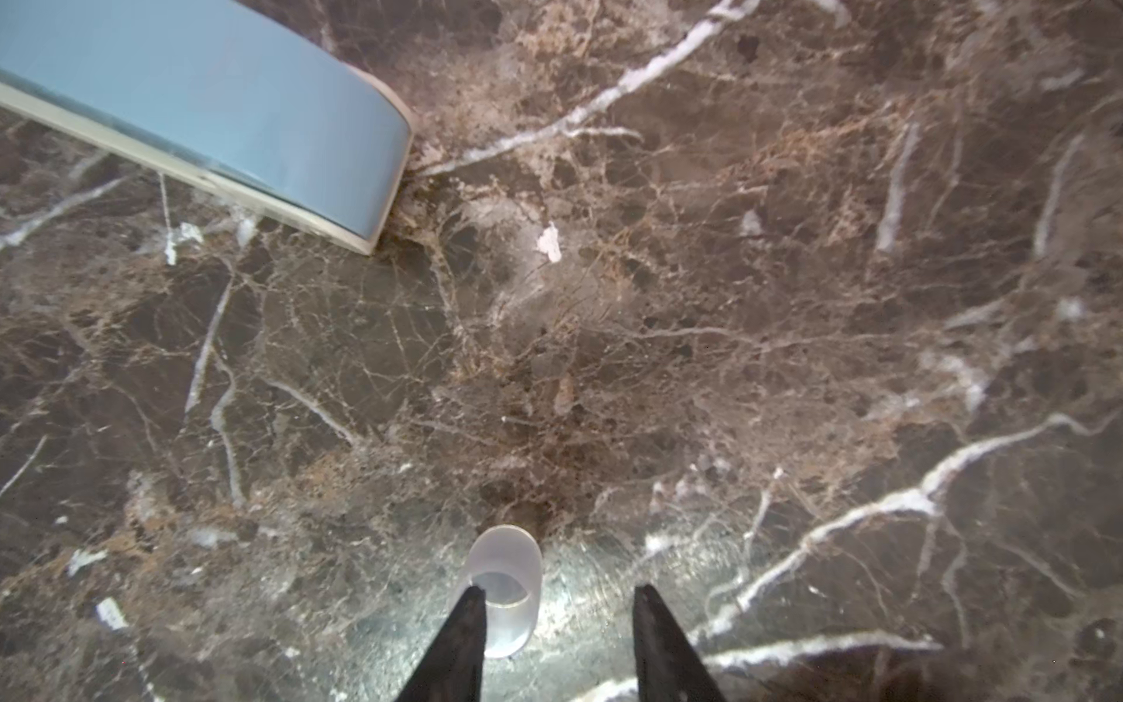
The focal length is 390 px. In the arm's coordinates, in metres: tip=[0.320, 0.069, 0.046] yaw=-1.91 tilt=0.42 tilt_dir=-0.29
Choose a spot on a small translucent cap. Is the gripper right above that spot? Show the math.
Small translucent cap: pixel (505, 584)
Spot straight below the gripper: (556, 507)
Error right in the image ~ -0.013 m
Error up in the image ~ -0.010 m
Image right, in the arm's axes = (cos(yaw), sin(yaw)) = (cos(-1.91), sin(-1.91)) = (-0.333, -0.943)
Image up, in the arm's axes = (-sin(yaw), cos(yaw)) = (0.943, -0.333)
Move = error right * image right + error up * image up = -0.013 * (-0.333, -0.943) + (-0.010) * (0.943, -0.333) = (-0.005, 0.016) m
Target = tip + move = (0.320, 0.069) + (-0.005, 0.016) = (0.315, 0.085) m
Length of the move = sqrt((-0.005)**2 + 0.016**2) = 0.017 m
Lined up (within 0.02 m)? 0.017 < 0.02, so yes
